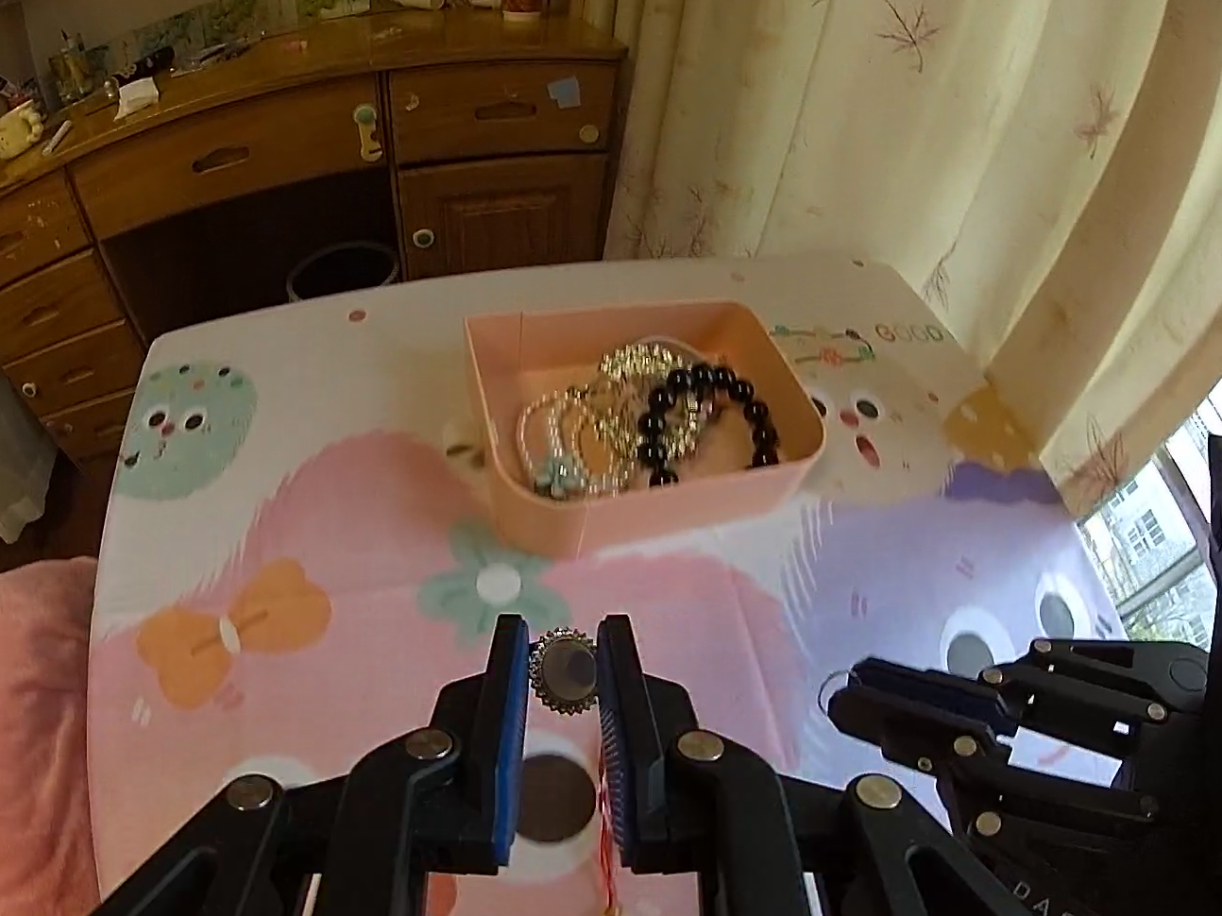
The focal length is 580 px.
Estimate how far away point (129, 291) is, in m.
0.750
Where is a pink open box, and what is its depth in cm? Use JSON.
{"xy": [793, 469], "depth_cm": 27.1}
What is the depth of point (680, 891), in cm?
20.0
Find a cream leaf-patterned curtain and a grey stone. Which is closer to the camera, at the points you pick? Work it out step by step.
Cream leaf-patterned curtain: pixel (887, 85), depth: about 32.6 cm
Grey stone: pixel (566, 672), depth: about 12.3 cm
Depths: 12.3 < 32.6
Answer: grey stone
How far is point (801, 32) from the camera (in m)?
0.350
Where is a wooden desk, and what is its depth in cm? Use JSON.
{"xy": [254, 151], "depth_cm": 63.6}
